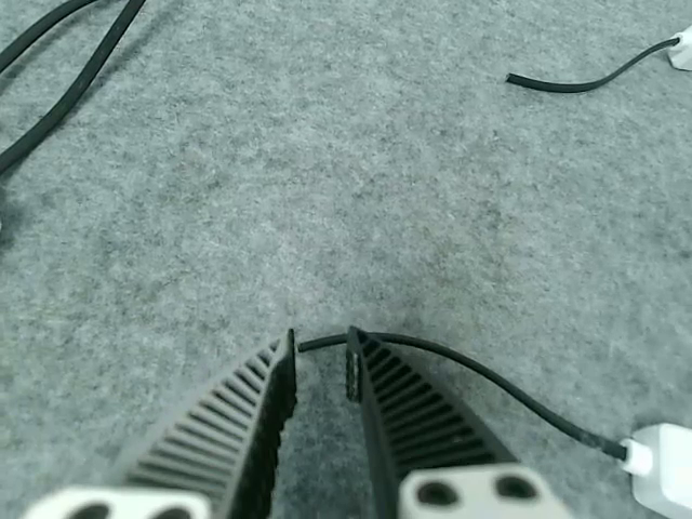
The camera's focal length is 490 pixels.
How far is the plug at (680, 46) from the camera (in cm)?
27.2
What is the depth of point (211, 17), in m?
0.222
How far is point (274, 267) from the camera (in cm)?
17.9
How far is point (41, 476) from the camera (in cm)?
14.1
